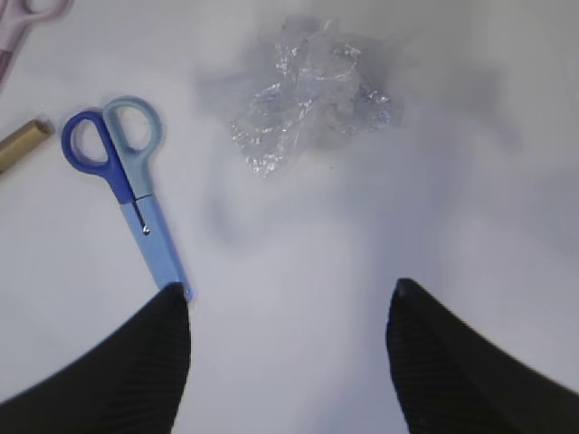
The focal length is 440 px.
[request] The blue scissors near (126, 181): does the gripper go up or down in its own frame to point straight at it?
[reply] To aim directly at the blue scissors near (126, 181), the end effector must shift, in its own frame, down.
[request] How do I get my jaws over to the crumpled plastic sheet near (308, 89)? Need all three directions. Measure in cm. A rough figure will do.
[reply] Roughly 2 centimeters right, 3 centimeters up and 15 centimeters forward.
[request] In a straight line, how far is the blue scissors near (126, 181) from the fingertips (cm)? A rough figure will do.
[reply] 16 centimeters from the fingertips.
